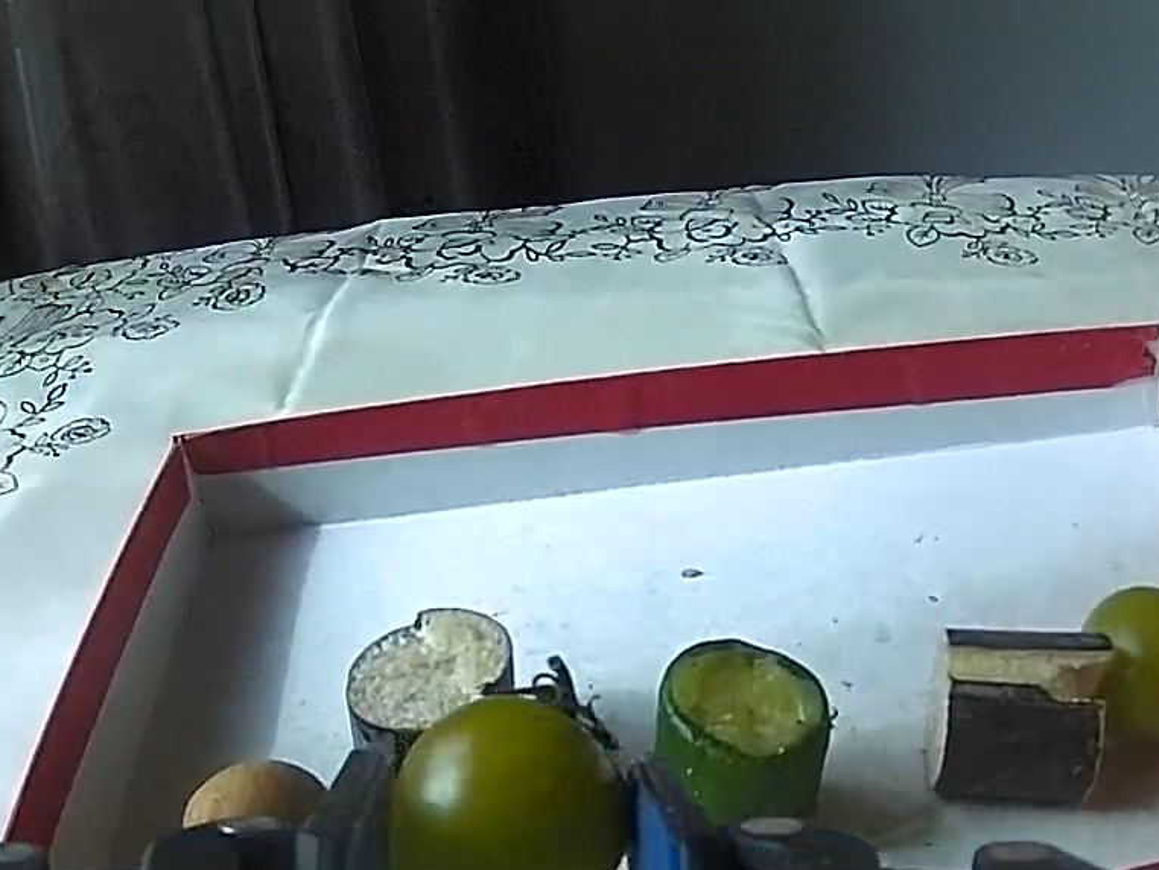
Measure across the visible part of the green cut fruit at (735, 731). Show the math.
Real span ~ 3.2 cm
Edge pixels: (655, 727), (828, 737)
Apparent span = sqrt((828 - 655)**2 + (737 - 727)**2) = 173 px
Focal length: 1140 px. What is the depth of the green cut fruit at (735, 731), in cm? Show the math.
Depth = focal length * real span / apparent span = 1140 * 3.2 / 173 = 21.1 cm
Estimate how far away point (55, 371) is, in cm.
47.2
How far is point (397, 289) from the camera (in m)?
0.492
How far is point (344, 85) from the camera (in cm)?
91.3
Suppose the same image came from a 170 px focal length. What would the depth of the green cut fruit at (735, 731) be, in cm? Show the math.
Depth = focal length * real span / apparent span = 170 * 3.2 / 173 = 3.1 cm
